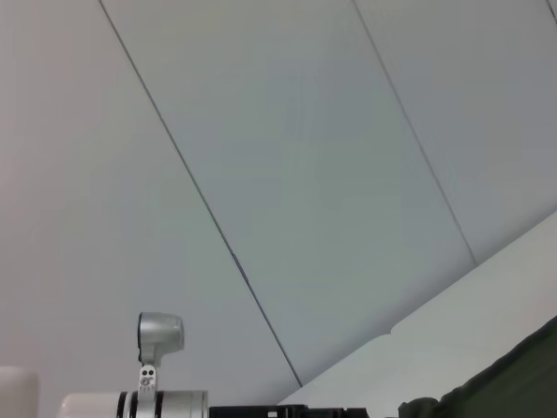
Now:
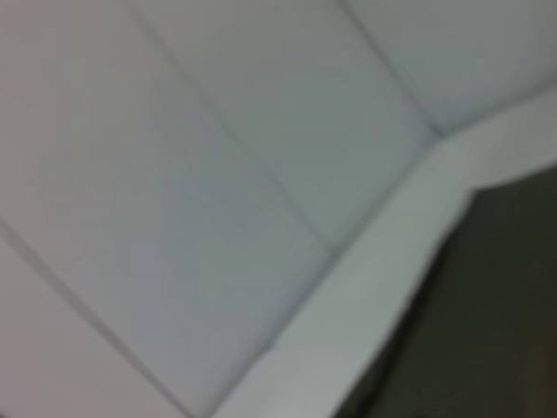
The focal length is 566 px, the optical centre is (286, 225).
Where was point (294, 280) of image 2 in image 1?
[427, 275]
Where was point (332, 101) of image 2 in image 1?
[519, 104]
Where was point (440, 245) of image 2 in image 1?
out of view
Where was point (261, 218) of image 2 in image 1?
[411, 203]
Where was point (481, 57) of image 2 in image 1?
out of view
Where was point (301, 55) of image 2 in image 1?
[500, 48]
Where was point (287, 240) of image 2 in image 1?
[431, 232]
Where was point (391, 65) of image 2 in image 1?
out of view
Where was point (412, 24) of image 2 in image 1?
out of view
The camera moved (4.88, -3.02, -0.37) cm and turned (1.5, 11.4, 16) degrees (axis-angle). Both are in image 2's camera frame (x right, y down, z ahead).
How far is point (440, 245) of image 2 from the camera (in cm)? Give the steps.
In image 1: out of view, so can't triangulate
Depth ≈ 75.8 cm
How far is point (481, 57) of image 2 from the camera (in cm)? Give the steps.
In image 1: out of view, so can't triangulate
Depth ≈ 105.3 cm
